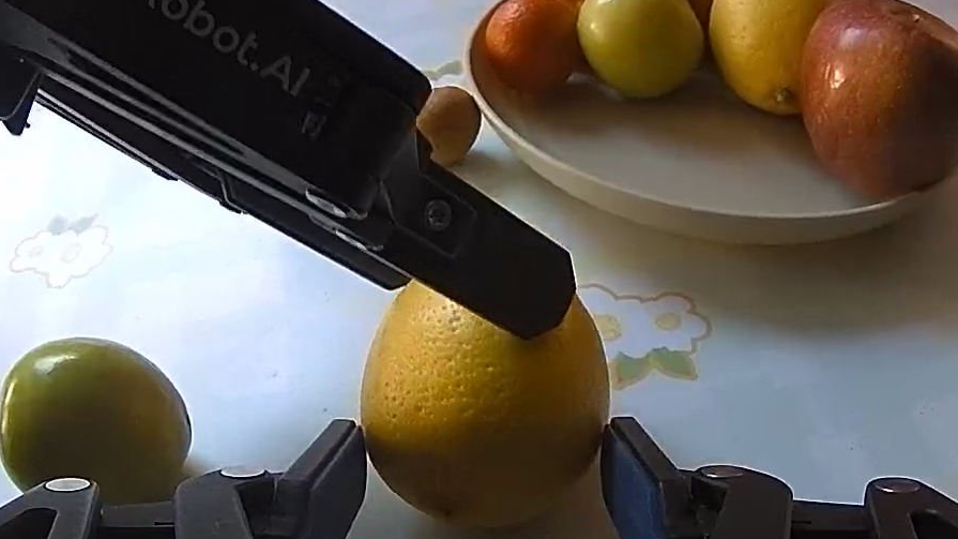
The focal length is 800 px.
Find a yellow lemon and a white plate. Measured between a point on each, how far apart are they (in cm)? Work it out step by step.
Yellow lemon: at (481, 424), depth ≈ 12.2 cm
White plate: at (695, 163), depth ≈ 27.1 cm
Difference in the image plane ≈ 9.3 cm
Depth difference = 27.1 - 12.2 = 14.9 cm
Distance = √(difference in the image plane² + depth difference²) = √(9.3² + 14.9²) = 17.6 cm
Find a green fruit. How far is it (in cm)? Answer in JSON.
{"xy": [89, 409], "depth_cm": 16.2}
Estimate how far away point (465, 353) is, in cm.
12.5
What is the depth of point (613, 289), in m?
0.23
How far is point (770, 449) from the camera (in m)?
0.19
